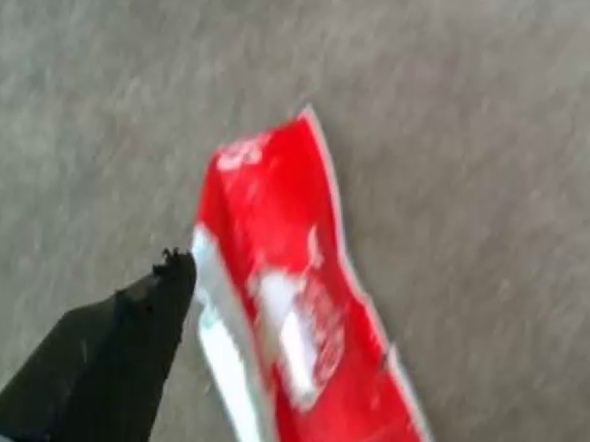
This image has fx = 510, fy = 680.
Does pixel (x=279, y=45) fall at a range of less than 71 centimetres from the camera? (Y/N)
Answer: Y
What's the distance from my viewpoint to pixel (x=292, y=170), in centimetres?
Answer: Around 25.4 centimetres
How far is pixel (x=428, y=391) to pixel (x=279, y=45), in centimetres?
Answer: Around 17.0 centimetres
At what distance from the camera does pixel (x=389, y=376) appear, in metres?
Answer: Around 0.236 metres
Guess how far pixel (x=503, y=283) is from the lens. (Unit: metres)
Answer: Around 0.258 metres
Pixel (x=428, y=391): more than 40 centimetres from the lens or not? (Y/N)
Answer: N
